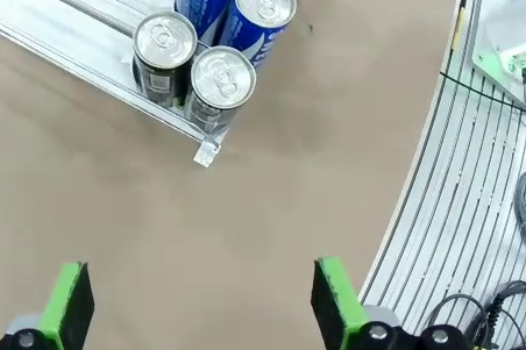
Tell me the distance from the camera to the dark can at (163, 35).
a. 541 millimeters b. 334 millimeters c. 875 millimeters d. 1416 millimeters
b

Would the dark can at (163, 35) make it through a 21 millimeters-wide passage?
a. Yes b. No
b

